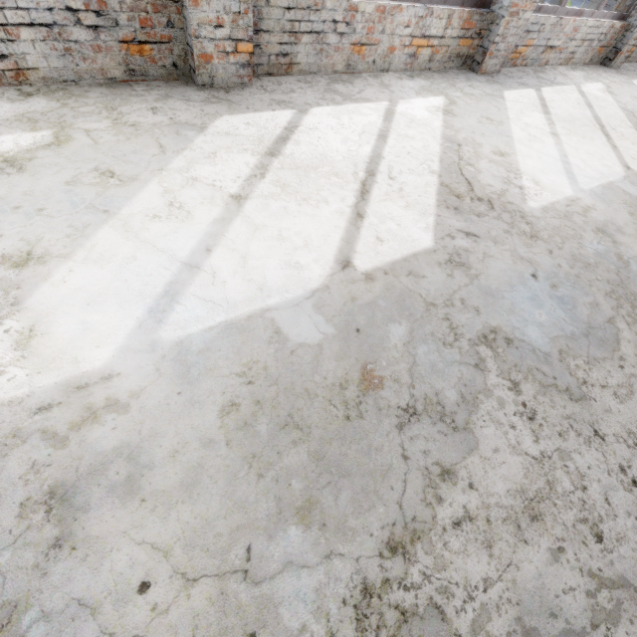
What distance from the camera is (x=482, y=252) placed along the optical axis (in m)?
2.60

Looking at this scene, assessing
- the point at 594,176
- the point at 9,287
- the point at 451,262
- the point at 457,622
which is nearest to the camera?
the point at 457,622

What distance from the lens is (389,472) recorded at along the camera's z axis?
1.53m

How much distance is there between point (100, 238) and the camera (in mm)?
1998

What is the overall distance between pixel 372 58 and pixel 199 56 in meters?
2.37

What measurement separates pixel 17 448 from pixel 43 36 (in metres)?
3.28

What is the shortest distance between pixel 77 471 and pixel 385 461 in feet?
4.42

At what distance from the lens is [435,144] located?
11.5 feet

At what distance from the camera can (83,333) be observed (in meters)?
1.64

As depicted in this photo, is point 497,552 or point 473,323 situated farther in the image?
point 473,323

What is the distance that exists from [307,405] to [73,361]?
1.17 metres

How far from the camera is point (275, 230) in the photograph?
2314 mm

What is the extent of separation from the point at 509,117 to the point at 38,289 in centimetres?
550

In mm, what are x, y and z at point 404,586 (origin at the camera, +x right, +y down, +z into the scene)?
(350, 1089, 1293)

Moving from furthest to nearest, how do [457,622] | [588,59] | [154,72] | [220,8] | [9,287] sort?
1. [588,59]
2. [154,72]
3. [220,8]
4. [9,287]
5. [457,622]

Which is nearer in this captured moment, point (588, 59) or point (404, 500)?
point (404, 500)

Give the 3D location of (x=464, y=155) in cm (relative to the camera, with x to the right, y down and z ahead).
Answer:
(160, -178, 349)

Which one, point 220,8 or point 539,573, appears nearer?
point 539,573

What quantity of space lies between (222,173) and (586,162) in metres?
4.40

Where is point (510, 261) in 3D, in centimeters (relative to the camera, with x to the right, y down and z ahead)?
(156, -47, 260)

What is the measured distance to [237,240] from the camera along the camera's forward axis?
219 cm

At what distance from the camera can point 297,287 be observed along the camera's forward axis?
2.06 m

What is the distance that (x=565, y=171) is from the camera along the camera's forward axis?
3711mm
